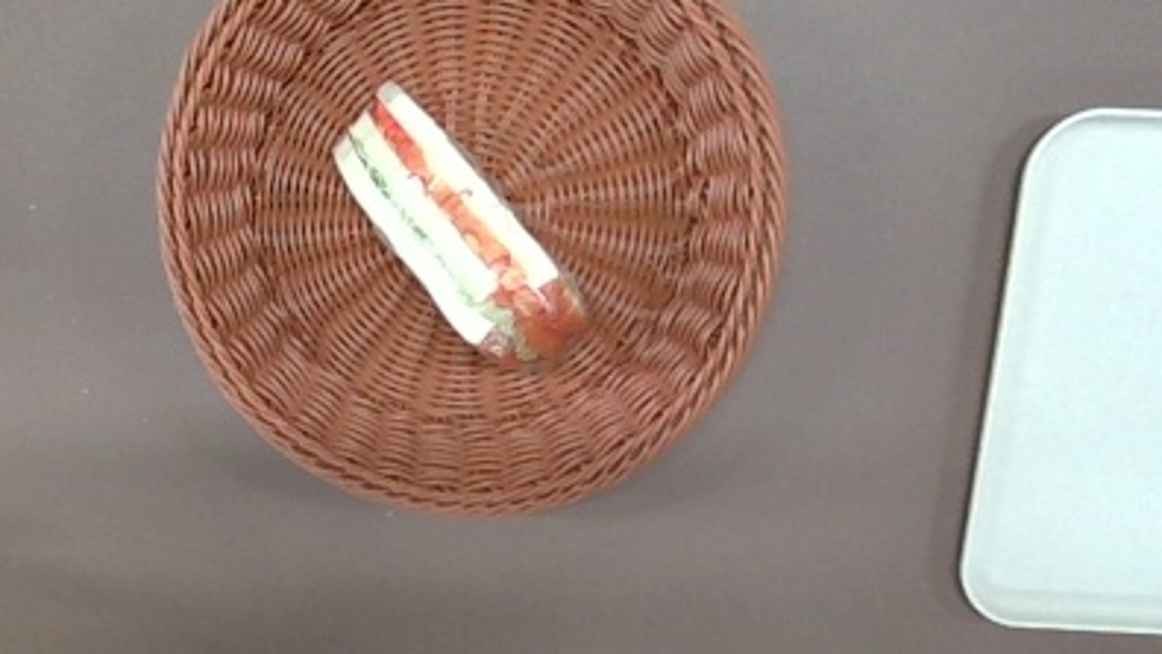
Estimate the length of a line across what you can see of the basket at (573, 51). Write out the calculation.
True size ≈ 28.9 cm
Edges: (159, 192), (782, 192)
Size in the image = 782 − 159 = 623 px
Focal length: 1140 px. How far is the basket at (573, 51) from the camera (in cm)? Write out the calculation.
Distance from the camera = focal length × true size ÷ size in the image = 1140 × 28.9 ÷ 623 = 52.9 cm
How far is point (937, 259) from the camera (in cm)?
56.9
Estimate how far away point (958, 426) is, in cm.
58.9
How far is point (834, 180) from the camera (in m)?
0.56
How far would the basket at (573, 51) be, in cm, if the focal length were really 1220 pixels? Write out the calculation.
Distance from the camera = focal length × true size ÷ size in the image = 1220 × 28.9 ÷ 623 = 56.6 cm
